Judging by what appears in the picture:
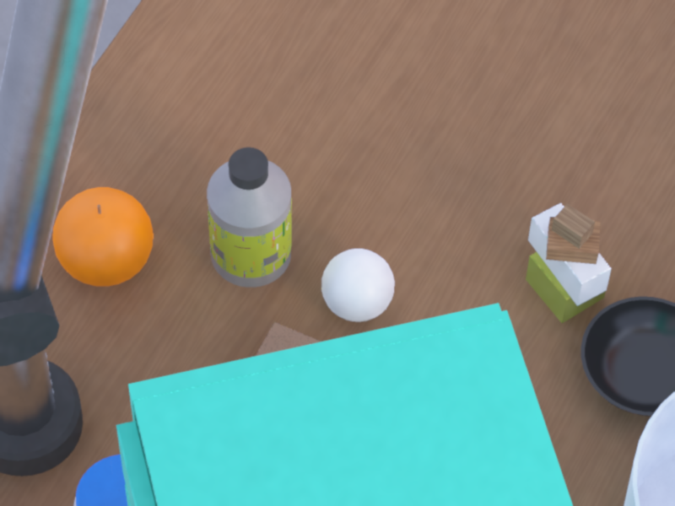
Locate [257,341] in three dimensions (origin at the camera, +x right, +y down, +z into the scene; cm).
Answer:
(-6.2, 6.9, 184.5)

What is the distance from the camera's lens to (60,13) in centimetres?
135.4

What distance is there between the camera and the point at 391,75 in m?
1.98

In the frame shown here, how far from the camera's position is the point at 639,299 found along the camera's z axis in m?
1.84

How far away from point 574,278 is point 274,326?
0.23 m

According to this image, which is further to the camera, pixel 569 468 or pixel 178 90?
pixel 178 90

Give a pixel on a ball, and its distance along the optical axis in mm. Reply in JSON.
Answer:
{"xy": [358, 285], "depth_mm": 1811}

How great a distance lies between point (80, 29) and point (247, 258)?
19.17 inches

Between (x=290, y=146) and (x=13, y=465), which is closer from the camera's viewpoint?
(x=13, y=465)

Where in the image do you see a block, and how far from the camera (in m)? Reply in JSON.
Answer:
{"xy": [573, 226], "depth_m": 1.778}

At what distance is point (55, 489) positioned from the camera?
177.8 cm

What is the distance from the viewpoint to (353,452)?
52.73 inches

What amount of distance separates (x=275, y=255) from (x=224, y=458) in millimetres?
517

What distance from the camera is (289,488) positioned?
52.25 inches

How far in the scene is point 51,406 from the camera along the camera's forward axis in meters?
1.76

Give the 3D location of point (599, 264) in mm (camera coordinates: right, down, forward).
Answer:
(199, 9, 1800)

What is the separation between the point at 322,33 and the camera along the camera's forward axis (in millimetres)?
1997

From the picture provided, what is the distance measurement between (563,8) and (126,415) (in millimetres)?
526

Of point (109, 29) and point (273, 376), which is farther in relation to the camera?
point (109, 29)
